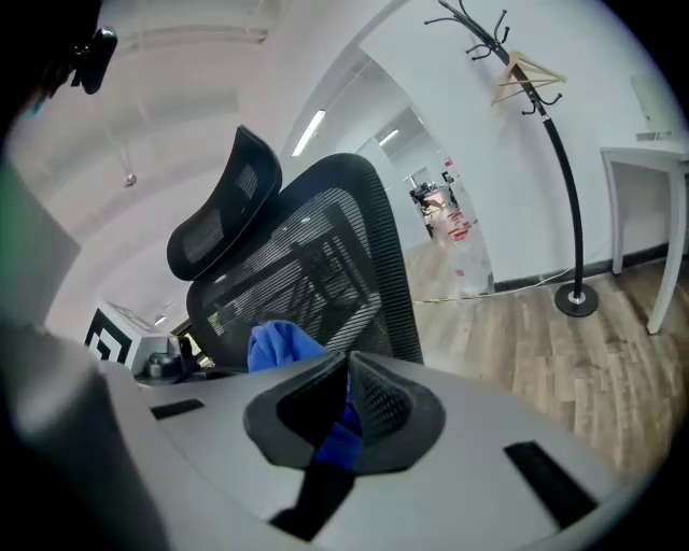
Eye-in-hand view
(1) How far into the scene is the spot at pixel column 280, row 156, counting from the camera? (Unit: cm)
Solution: It's 161.5cm away.
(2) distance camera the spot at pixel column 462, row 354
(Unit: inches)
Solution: 31.1in.
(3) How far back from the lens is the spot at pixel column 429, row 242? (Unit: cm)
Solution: Estimated at 294.7cm.
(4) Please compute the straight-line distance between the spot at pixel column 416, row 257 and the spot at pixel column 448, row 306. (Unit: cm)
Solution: I get 155.5cm.
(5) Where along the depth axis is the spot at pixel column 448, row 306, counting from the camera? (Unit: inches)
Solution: 48.1in.
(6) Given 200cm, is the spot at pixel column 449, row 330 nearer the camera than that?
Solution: yes
